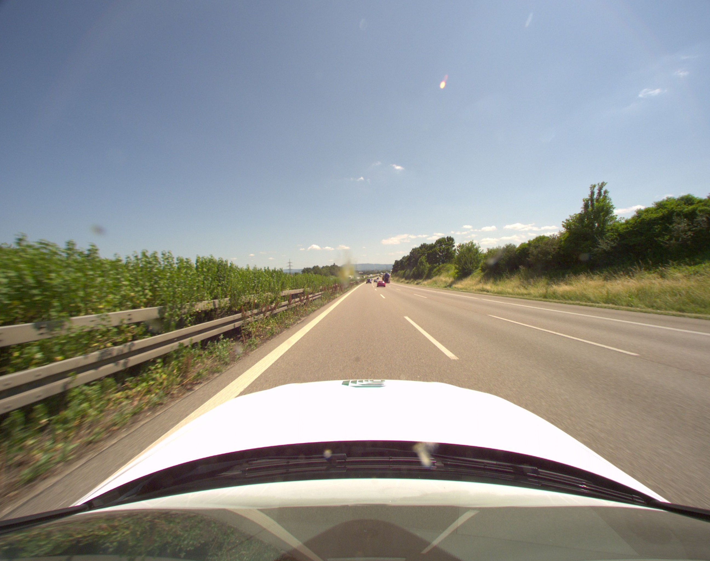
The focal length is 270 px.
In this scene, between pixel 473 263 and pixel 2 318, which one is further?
pixel 473 263

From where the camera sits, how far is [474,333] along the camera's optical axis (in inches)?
294

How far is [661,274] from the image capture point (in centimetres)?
1573

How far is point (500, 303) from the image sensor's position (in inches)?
672

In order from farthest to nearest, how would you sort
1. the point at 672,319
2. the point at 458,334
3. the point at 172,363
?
the point at 672,319, the point at 458,334, the point at 172,363

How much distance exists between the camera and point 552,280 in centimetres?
2409

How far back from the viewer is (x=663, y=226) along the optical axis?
17.3 metres

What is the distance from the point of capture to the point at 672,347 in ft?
19.0

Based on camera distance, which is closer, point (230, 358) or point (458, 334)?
point (230, 358)

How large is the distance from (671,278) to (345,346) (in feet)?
64.9

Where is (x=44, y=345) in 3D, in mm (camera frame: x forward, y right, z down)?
(2906, -3455, 716)

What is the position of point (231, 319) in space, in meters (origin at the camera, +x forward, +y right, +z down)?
(6.13, -2.97, 0.92)

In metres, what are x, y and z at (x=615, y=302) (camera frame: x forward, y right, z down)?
(15.71, 15.14, 1.36)

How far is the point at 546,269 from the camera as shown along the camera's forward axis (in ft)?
92.4

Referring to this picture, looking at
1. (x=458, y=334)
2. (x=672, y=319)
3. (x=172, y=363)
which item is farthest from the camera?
(x=672, y=319)

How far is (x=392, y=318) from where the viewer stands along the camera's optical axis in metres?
10.6

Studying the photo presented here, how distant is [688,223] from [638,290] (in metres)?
5.56

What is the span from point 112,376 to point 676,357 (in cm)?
917

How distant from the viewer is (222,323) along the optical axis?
5898mm

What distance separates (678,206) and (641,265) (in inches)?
159

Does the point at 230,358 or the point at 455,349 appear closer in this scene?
the point at 230,358

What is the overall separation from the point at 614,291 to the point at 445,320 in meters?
14.1

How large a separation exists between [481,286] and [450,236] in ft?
153
